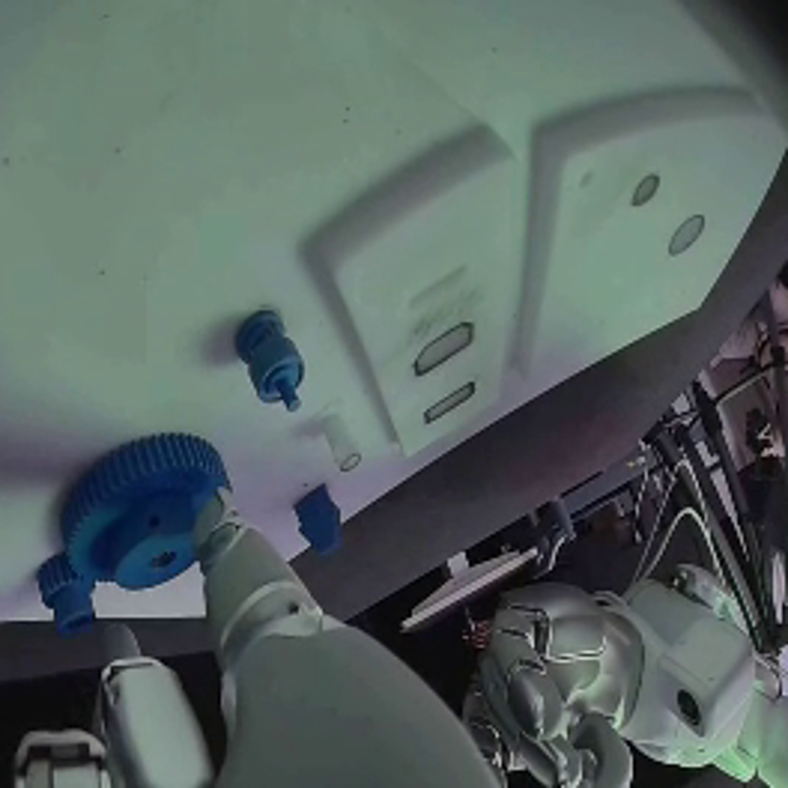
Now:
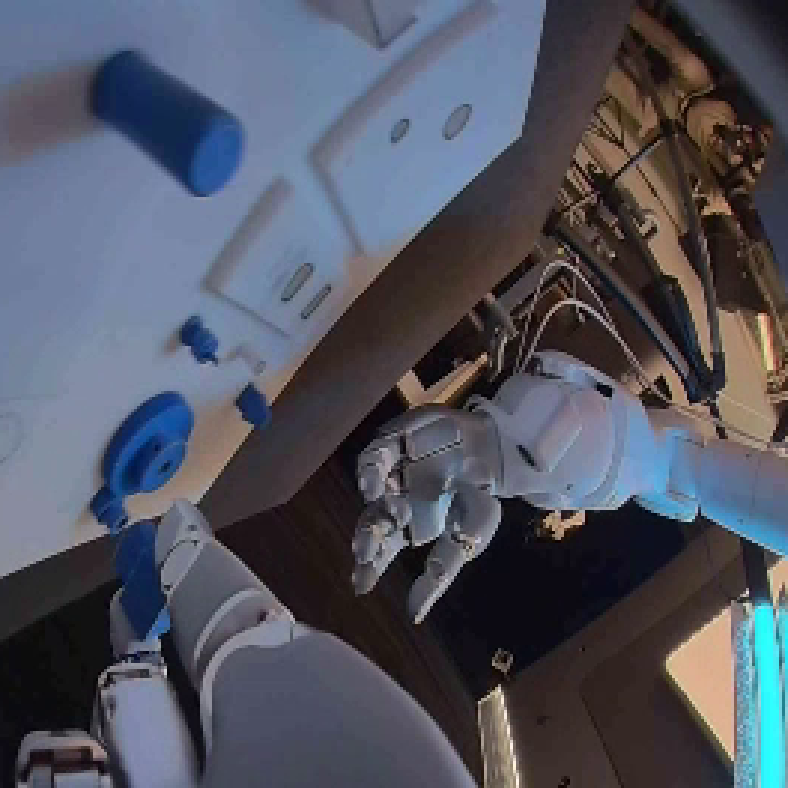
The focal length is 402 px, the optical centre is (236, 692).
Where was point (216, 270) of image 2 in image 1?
[336, 233]
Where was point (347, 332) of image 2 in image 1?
[450, 471]
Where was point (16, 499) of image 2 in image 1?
out of view
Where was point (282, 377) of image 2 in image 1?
[365, 494]
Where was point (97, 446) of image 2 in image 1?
[52, 481]
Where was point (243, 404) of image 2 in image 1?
[305, 511]
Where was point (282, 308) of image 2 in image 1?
[408, 383]
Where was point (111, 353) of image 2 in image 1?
[92, 297]
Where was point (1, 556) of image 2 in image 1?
out of view
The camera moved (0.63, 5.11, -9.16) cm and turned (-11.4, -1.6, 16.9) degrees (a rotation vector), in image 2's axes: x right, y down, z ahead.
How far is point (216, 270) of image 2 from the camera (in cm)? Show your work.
Same point in image 1: (336, 233)
Lens distortion: too large to triangulate
Depth by eye ≈ 14.0 cm
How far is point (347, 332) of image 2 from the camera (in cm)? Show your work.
Same point in image 1: (450, 471)
Lens distortion: too large to triangulate
Depth by eye ≈ 29.0 cm
